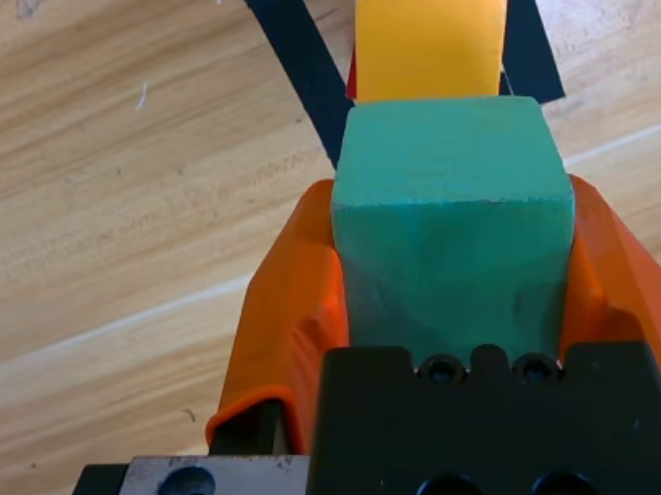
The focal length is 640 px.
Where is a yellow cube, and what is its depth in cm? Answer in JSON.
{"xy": [428, 23], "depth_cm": 16.5}
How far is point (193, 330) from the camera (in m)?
0.314
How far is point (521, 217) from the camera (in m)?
0.109
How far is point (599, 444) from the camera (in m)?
0.068
